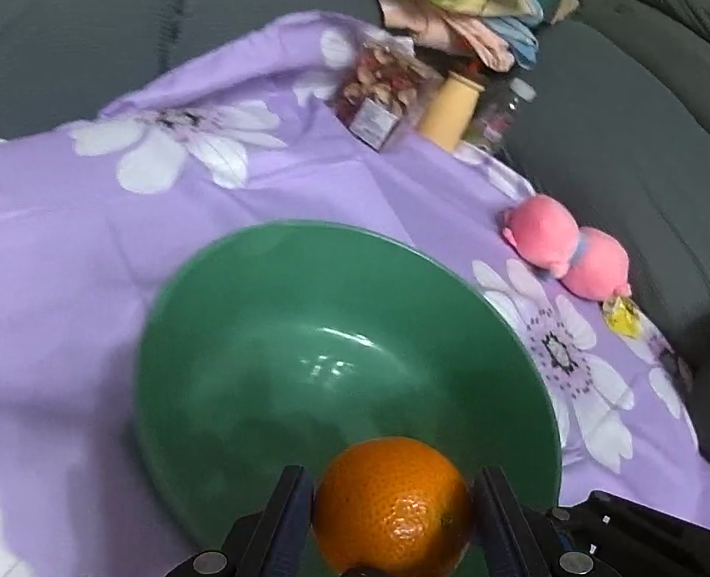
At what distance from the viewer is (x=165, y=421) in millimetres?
191

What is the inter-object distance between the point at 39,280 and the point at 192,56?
12.52 inches

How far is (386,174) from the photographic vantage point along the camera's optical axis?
1.656 ft

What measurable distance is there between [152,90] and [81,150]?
126 mm

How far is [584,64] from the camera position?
0.66 meters

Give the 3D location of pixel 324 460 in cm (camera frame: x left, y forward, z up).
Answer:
(1.8, 23.3, -9.2)

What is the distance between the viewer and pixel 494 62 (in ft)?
1.92

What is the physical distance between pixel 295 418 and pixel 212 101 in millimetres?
381

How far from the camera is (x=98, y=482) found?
0.16 m

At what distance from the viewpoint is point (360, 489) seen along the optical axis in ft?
0.33

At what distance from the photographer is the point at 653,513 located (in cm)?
12.5

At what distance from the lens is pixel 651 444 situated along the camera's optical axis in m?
0.39

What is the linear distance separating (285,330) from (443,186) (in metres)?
0.36

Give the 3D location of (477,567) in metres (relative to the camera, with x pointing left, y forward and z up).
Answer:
(-0.051, 0.161, -0.118)

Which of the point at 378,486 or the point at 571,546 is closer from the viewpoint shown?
the point at 571,546

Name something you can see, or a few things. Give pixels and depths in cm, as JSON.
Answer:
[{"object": "orange", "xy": [393, 508], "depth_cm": 9.7}, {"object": "empty green bowl", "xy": [254, 335], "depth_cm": 25.8}, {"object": "pink plush toy", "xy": [570, 246], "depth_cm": 49.2}, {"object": "grey sofa", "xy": [695, 151], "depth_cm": 58.0}, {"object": "bottle", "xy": [452, 107], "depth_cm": 62.0}]

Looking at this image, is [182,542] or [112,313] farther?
[112,313]

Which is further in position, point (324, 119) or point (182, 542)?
point (324, 119)
